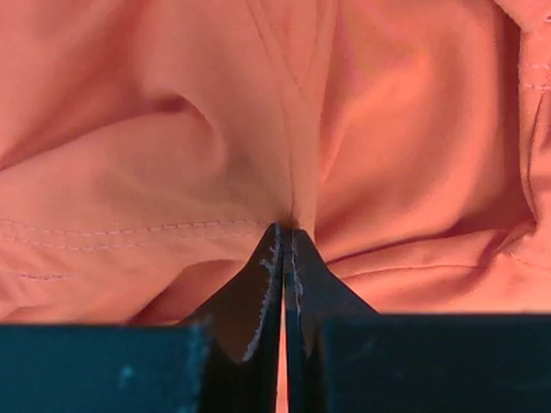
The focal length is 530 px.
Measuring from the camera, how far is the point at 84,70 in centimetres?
13.0

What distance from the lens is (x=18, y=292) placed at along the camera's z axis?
0.538ft

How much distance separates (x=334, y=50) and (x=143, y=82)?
5.7 cm

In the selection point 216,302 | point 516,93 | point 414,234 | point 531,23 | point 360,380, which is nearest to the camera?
point 360,380

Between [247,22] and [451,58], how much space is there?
6.8cm

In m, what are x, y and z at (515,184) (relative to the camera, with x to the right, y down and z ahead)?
(0.074, -0.007, 0.161)

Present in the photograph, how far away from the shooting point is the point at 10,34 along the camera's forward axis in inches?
4.90

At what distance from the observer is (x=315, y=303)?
91 mm

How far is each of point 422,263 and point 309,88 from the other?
0.07m

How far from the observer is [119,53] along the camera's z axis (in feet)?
0.43

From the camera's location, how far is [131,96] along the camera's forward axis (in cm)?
13.6

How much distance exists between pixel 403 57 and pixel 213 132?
63 mm

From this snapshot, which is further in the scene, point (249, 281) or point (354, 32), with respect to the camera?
point (354, 32)

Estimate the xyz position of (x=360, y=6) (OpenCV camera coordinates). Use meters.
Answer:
(0.024, -0.057, 0.147)

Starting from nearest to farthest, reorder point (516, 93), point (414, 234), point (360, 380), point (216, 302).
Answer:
point (360, 380)
point (216, 302)
point (516, 93)
point (414, 234)

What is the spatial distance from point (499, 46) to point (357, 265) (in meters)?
0.08

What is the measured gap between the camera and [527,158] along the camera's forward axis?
0.15m

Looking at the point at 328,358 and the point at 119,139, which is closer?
the point at 328,358

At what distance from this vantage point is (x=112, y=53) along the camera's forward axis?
0.13 meters

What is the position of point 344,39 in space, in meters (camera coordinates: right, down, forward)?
(0.020, -0.049, 0.151)

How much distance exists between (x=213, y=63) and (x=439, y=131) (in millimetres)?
77

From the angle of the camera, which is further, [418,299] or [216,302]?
[418,299]

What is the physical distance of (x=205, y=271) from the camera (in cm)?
18.1
